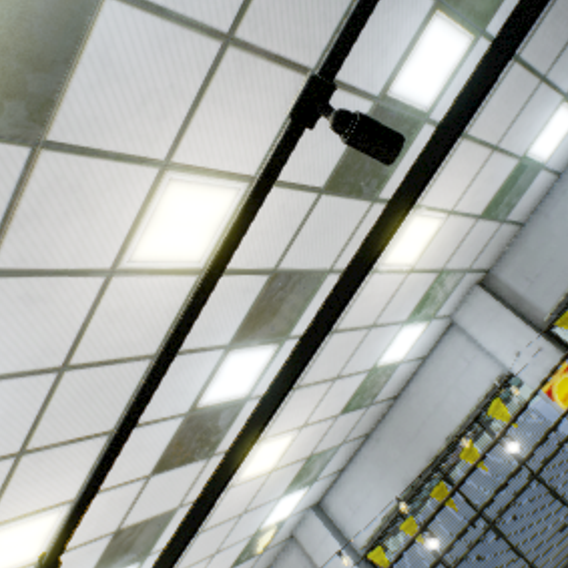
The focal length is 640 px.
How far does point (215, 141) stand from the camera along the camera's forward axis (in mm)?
4227

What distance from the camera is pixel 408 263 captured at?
304 inches

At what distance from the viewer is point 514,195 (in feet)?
28.2

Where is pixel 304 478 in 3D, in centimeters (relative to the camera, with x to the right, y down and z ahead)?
(32, 304, 1057)

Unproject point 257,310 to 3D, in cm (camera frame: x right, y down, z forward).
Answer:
(-24, 22, 609)

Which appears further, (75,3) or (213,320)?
(213,320)

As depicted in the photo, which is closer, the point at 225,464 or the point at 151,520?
the point at 225,464

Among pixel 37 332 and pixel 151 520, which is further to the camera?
pixel 151 520

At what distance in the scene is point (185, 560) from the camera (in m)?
9.36

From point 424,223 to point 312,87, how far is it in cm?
565

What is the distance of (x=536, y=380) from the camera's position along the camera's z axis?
30.8ft

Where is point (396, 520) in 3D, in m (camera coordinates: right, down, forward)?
(1.89, 3.93, 11.28)

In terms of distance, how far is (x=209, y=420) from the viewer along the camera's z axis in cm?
695

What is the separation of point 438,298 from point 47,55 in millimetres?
7141

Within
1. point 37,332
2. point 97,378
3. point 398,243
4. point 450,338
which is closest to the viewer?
point 37,332

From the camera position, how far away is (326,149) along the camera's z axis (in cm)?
510

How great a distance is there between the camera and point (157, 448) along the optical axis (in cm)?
659

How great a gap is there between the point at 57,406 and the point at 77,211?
1868 mm

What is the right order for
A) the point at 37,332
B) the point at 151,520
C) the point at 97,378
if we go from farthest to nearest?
the point at 151,520
the point at 97,378
the point at 37,332

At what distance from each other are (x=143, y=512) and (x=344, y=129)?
654 cm

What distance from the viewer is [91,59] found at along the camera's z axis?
3.23 meters

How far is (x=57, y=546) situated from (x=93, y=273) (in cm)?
203

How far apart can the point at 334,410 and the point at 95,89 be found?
687 centimetres
